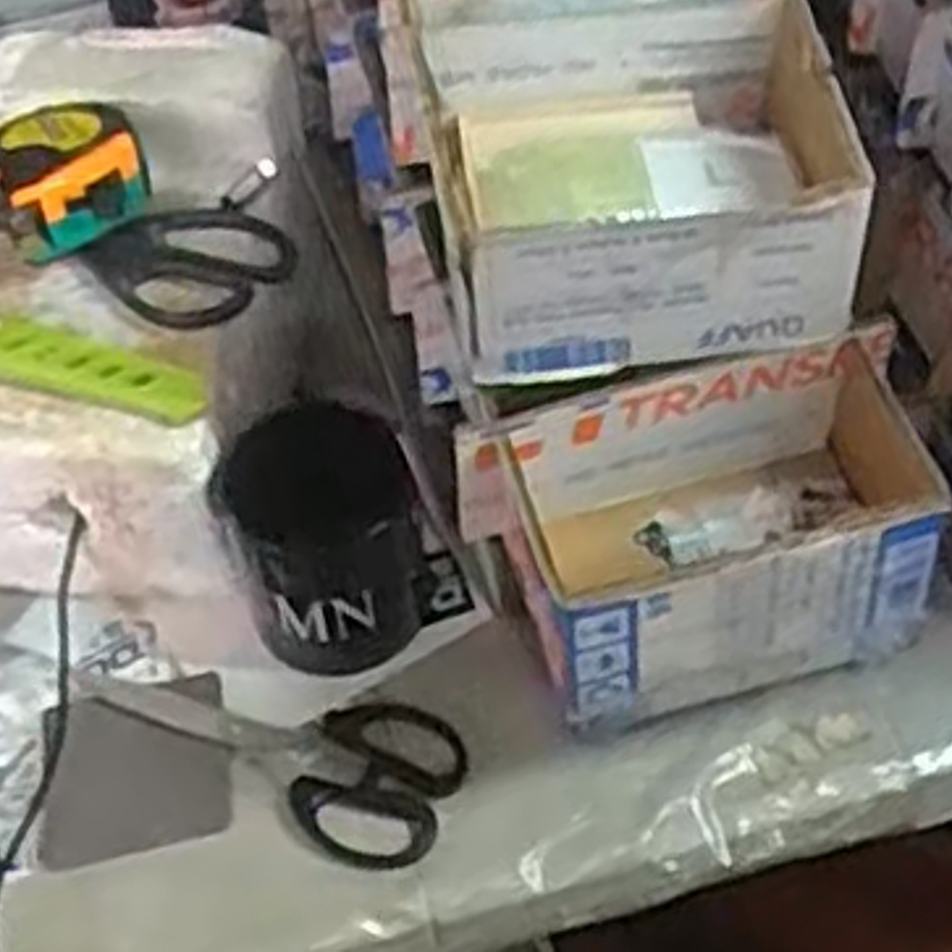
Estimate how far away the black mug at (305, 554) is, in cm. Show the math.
Opposite edges: (317, 399), (317, 675)
Real size across the view ≈ 12.0 cm
Size in pixels = 675 - 399 = 276 px
Focal length ≈ 1560 px
Distance from the camera = focal length × real size / size in pixels = 1560 × 12.0 / 276 = 67.8 cm
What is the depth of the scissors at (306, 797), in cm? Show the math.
Opposite edges: (77, 692), (456, 727)
Real size across the view ≈ 16.7 cm
Size in pixels = √((456 - 77)² + (727 - 692)²) = 381 px
Distance from the camera = focal length × real size / size in pixels = 1560 × 16.7 / 381 = 68.4 cm
